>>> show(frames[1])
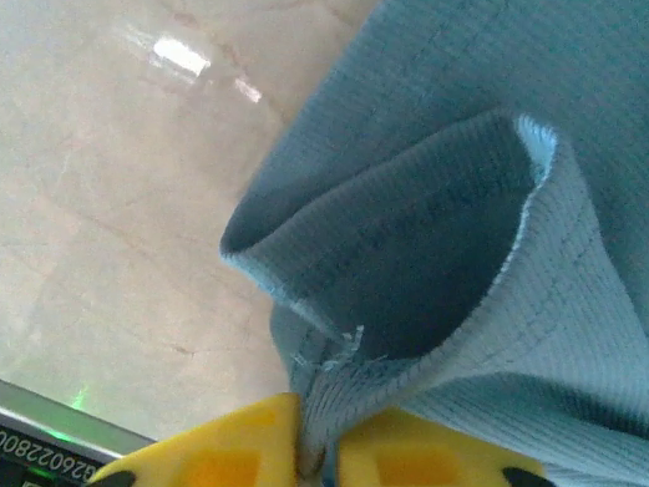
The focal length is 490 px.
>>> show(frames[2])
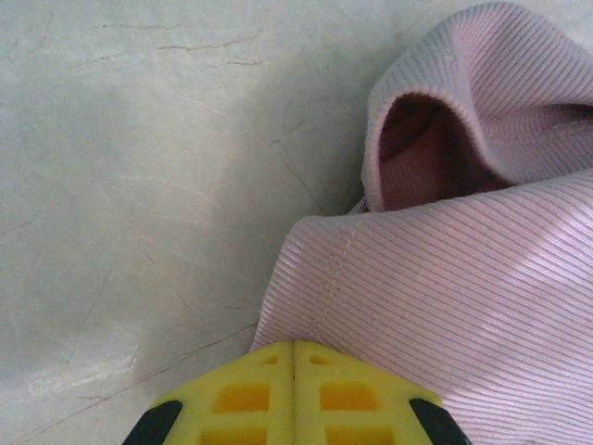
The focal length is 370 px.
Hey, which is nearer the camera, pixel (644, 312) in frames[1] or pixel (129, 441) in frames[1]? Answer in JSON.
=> {"estimate": "pixel (644, 312) in frames[1]"}
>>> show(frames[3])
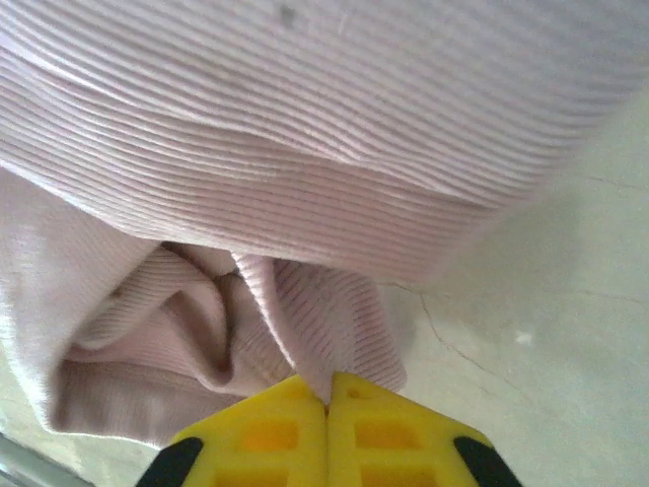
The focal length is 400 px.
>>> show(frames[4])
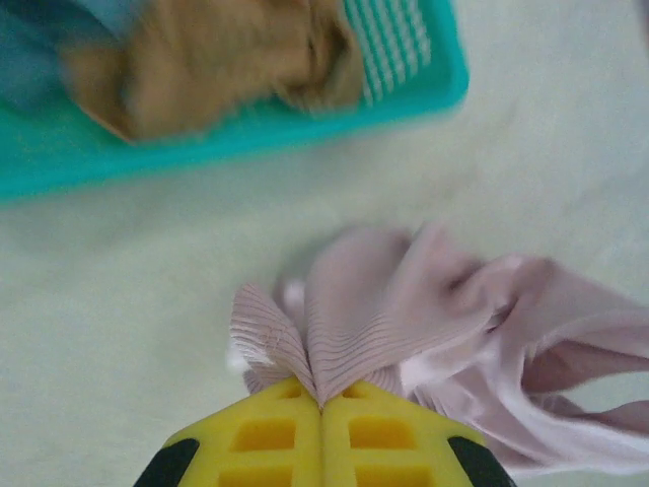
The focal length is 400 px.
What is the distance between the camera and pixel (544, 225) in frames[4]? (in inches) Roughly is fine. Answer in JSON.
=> {"estimate_in": 16}
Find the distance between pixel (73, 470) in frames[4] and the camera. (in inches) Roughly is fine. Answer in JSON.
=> {"estimate_in": 10}
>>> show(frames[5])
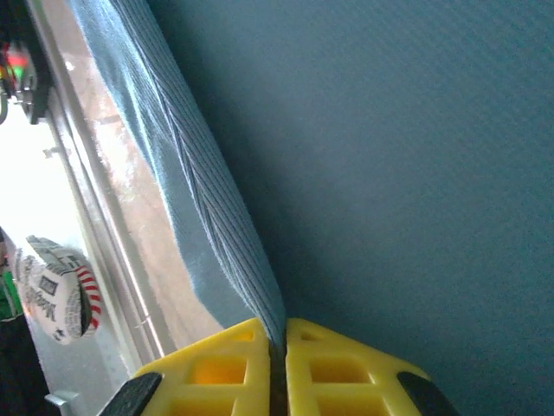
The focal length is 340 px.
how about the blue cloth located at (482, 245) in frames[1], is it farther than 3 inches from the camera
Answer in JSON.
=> {"estimate": true}
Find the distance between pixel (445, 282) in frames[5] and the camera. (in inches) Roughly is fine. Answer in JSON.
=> {"estimate_in": 3}
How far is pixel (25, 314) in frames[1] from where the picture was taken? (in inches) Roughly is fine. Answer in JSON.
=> {"estimate_in": 6}
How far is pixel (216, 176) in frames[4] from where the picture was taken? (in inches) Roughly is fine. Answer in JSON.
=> {"estimate_in": 13}
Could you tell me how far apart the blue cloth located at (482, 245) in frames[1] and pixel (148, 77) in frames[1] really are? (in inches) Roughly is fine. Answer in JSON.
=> {"estimate_in": 3}
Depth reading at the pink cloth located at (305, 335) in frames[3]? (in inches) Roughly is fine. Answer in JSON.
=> {"estimate_in": 3}
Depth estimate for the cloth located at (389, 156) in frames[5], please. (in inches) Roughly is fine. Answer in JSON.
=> {"estimate_in": 3}
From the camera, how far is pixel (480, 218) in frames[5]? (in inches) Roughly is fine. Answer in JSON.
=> {"estimate_in": 3}
